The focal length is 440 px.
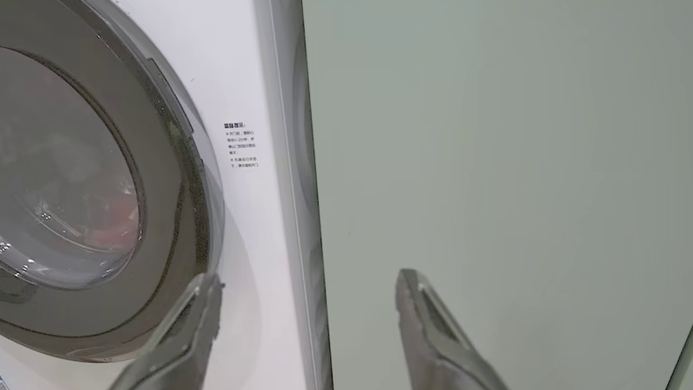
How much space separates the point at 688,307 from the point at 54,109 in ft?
2.415

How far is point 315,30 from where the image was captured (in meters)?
0.392

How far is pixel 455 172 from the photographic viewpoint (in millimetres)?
442

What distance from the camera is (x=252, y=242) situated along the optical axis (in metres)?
0.481

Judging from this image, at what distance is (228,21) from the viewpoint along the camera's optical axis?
0.385 metres

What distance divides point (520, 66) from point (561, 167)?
109 mm

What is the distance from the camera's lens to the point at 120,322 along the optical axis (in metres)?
0.511

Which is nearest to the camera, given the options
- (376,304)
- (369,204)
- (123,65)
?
(123,65)

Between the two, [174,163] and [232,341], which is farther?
[232,341]

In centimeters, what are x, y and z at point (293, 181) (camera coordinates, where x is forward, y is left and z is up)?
(46.5, 5.8, 1.4)

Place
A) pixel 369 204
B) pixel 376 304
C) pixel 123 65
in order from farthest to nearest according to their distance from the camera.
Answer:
pixel 376 304
pixel 369 204
pixel 123 65

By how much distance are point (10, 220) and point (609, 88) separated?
71.7cm

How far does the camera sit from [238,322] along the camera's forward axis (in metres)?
0.535

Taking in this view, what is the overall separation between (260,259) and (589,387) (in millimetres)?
440

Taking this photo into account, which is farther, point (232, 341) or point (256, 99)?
point (232, 341)

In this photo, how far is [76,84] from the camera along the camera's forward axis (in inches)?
16.09

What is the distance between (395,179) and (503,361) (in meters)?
0.281

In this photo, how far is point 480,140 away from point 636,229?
7.51 inches

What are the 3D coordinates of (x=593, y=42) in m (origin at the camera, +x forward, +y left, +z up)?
(0.392, -0.210, 0.130)

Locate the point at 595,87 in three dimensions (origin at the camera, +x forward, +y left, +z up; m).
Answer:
(0.406, -0.220, 0.095)

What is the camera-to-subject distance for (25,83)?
43.8 centimetres

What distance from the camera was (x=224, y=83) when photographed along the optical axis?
0.407 meters

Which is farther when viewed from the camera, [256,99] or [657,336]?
[657,336]
